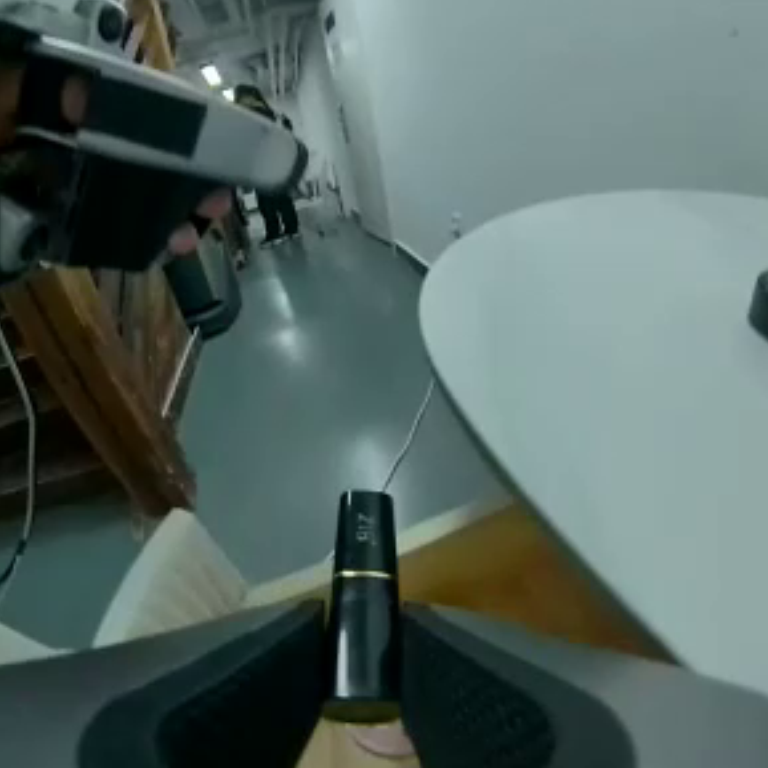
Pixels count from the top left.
The true width of the slim black makeup tube is 0.8 inches.
The slim black makeup tube has a depth from the camera of 4.3 inches.
